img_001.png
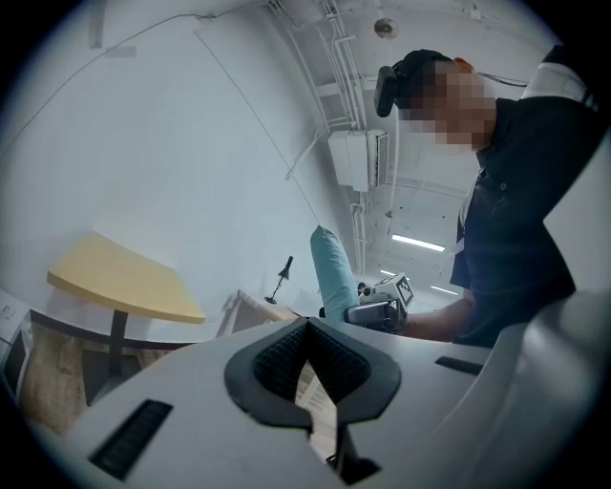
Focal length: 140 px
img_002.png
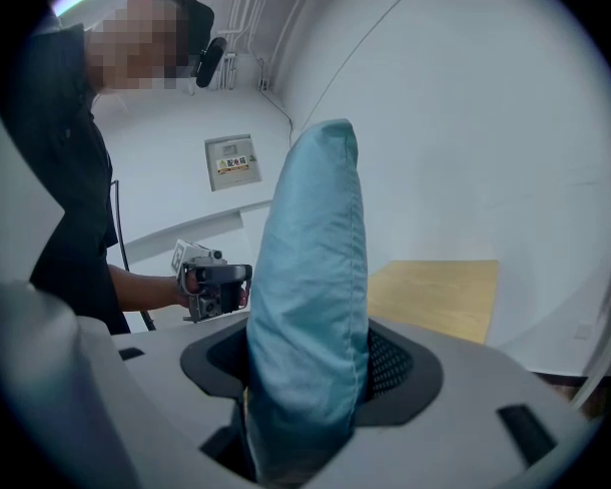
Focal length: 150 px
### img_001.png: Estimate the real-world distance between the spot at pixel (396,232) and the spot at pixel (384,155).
3.36 m.

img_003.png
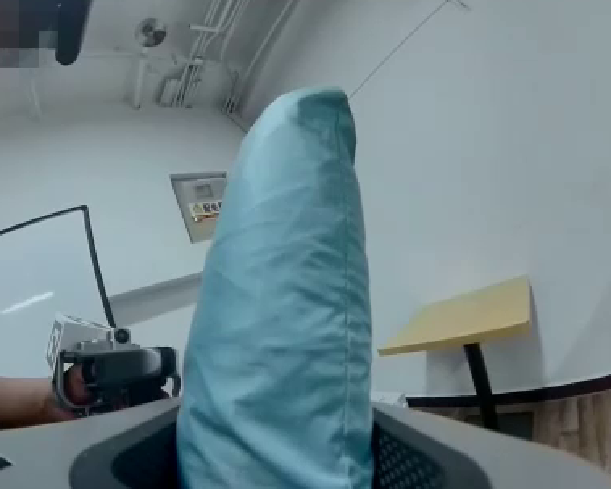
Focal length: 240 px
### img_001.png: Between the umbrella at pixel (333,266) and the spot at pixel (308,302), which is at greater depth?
The spot at pixel (308,302).

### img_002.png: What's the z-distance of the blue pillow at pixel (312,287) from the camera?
0.07 m.

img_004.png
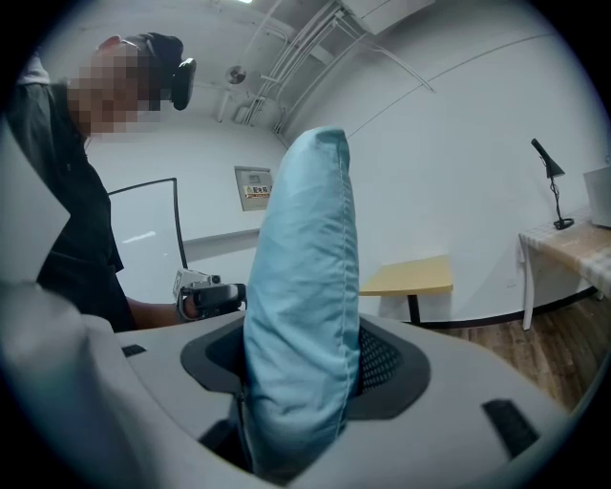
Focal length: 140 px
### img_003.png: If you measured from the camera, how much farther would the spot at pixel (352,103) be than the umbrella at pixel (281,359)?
1.48 m.

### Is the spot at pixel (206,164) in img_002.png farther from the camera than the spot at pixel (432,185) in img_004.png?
Yes.

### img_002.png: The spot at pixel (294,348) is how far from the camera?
0.06 m.

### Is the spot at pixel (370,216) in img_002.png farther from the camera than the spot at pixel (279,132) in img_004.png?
No.

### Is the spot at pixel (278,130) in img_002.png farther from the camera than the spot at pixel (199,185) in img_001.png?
Yes.

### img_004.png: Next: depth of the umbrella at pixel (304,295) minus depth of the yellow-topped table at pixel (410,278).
-0.74 m.

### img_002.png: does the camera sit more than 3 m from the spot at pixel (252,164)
No.

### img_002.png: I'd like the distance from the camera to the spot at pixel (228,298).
0.25 m.

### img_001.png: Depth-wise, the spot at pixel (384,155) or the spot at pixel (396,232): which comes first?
The spot at pixel (384,155).

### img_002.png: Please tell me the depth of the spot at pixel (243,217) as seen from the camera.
1.29 m.

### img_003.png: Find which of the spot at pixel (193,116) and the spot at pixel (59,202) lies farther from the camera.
The spot at pixel (193,116).

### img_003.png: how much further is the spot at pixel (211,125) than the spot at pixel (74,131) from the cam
0.75 m.

